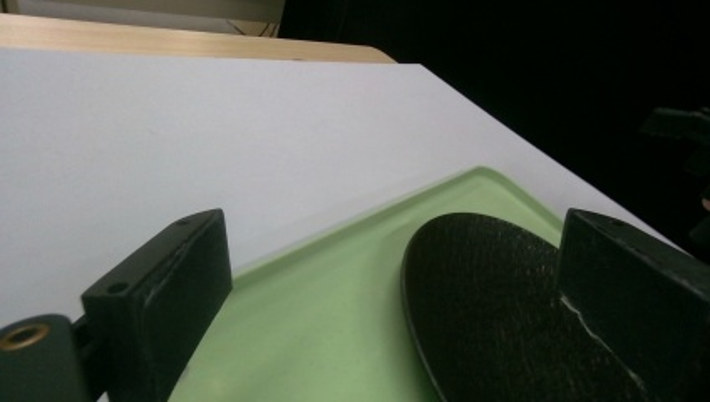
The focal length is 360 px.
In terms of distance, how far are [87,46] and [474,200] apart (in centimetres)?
38.6

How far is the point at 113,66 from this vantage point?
28.2 cm

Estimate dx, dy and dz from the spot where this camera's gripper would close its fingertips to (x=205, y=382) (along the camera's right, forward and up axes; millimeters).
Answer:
(-70, 32, -66)

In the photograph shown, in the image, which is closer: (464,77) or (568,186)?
(568,186)

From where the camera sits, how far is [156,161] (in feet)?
0.748

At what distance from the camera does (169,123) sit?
25.9 centimetres

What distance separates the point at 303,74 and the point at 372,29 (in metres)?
1.173

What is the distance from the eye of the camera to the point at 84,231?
17.5 cm

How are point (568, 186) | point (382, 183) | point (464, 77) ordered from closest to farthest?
point (382, 183) → point (568, 186) → point (464, 77)

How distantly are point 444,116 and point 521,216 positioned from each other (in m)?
0.198

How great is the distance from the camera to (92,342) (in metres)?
0.056

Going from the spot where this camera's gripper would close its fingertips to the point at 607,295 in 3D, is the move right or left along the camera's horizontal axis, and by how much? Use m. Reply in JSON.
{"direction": "right", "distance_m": 0.045}

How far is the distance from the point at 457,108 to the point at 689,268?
532 millimetres

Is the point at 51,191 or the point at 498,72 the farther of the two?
the point at 498,72

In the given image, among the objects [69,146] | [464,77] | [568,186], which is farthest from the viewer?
[464,77]

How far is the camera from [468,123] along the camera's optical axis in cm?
53.0

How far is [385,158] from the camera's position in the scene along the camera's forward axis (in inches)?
13.80

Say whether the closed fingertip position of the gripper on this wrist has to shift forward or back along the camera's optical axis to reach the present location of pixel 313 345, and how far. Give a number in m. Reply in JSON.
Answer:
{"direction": "forward", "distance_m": 0.063}

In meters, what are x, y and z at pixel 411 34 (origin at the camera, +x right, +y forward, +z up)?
(0.202, 1.316, 0.607)

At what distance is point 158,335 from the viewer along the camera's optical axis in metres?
0.062

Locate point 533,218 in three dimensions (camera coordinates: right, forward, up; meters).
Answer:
(0.187, 0.381, -0.018)

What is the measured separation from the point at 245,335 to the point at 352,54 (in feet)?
1.796

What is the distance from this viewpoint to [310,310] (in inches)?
7.47

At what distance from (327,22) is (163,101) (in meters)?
1.408

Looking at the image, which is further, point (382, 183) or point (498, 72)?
point (498, 72)

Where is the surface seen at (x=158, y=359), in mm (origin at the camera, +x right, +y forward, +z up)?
(-34, 62, -27)

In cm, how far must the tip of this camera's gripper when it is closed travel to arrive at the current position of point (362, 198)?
17.5
